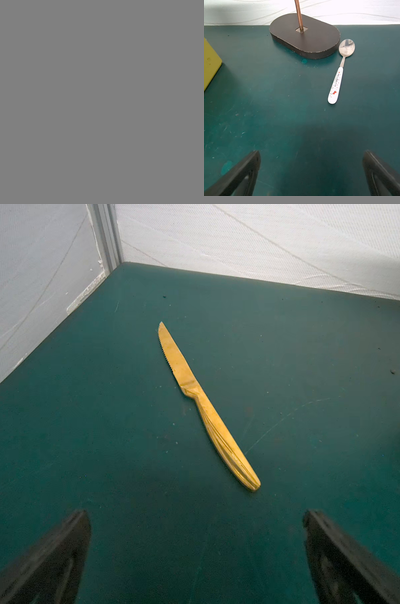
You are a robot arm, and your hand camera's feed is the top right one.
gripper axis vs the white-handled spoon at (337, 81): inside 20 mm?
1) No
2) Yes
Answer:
1
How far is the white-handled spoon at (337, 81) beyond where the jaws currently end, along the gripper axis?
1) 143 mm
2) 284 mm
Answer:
1
